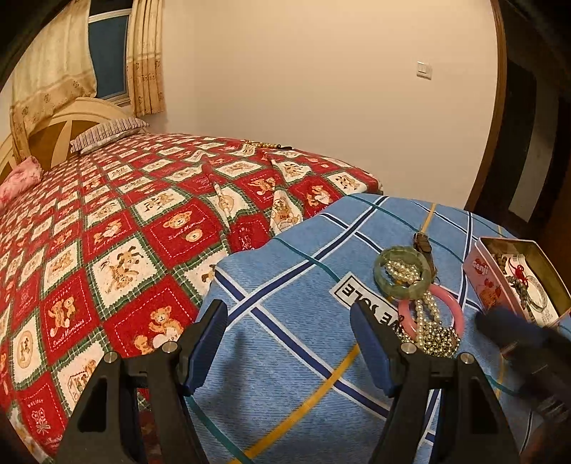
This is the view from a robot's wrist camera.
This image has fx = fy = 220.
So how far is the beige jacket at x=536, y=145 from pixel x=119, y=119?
I can't tell, because I don't see any beige jacket.

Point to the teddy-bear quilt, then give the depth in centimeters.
x=106, y=232, 23.3 cm

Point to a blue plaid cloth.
x=286, y=303

